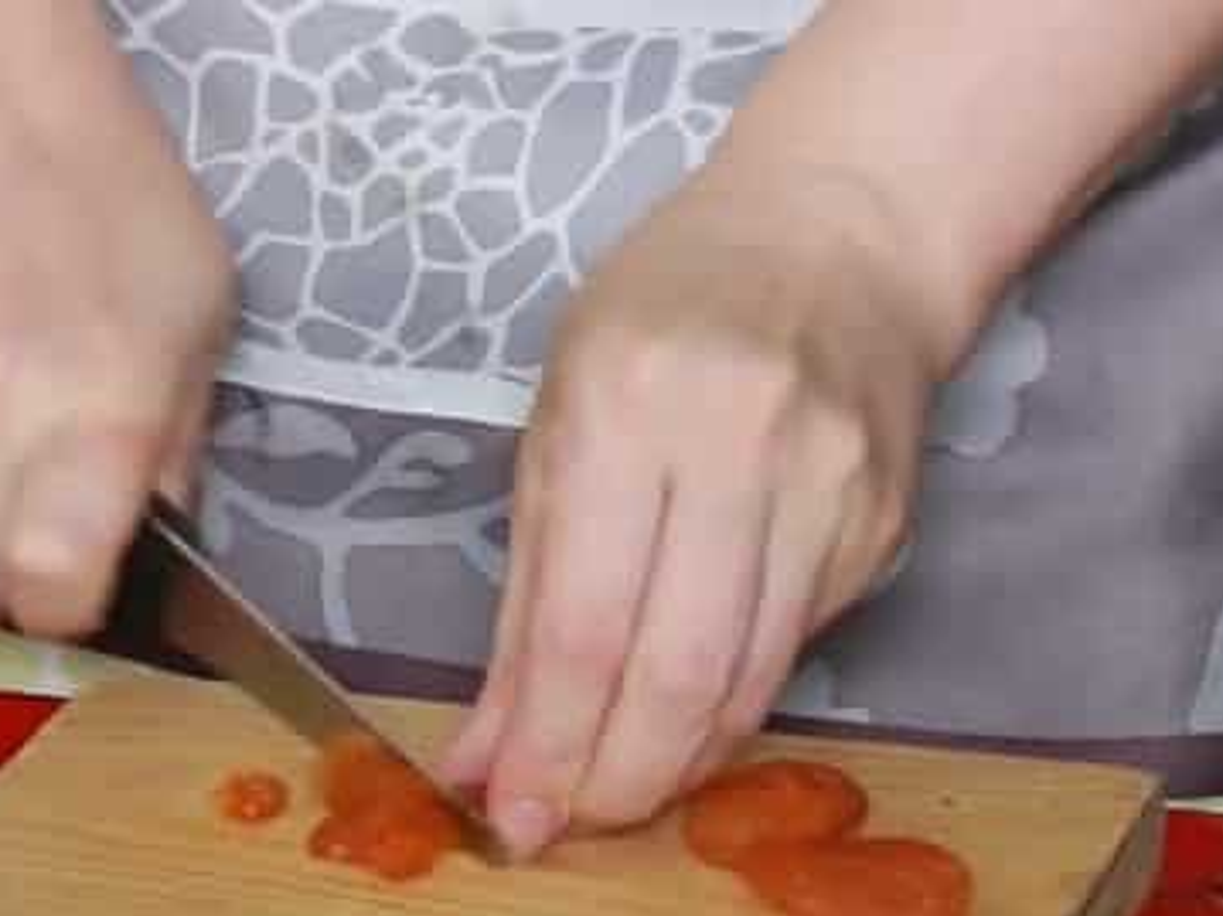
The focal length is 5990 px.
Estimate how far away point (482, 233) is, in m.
1.498
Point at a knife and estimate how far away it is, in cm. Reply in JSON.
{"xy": [260, 652], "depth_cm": 131.6}
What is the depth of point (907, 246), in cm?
136.9
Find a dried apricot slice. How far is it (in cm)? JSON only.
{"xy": [863, 887], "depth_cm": 125.3}
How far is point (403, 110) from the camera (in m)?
1.496
